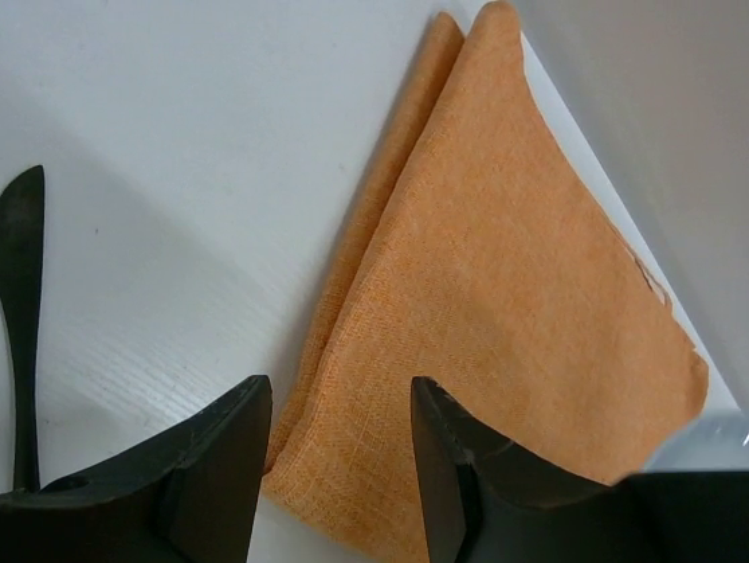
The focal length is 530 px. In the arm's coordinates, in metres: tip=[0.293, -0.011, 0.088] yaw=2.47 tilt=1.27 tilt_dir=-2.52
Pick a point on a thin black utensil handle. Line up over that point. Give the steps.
Thin black utensil handle: pixel (18, 215)
Spot straight below the gripper: (213, 413)
Offset right in the image ≈ -0.078 m
Offset up in the image ≈ 0.061 m
Image right, in the arm's axes = (cos(yaw), sin(yaw)) = (cos(2.47), sin(2.47)) = (-0.783, 0.622)
Image up, in the arm's axes = (-sin(yaw), cos(yaw)) = (-0.622, -0.783)
Move = offset right × image right + offset up × image up = -0.078 × (-0.783, 0.622) + 0.061 × (-0.622, -0.783) = (0.023, -0.096) m
New position = tip + move = (0.293, -0.011) + (0.023, -0.096) = (0.316, -0.107) m
Distance to move = √(0.023² + (-0.096)²) = 0.099 m
Lined up before the move (within 0.02 m)? 0.099 ≥ 0.02, so no
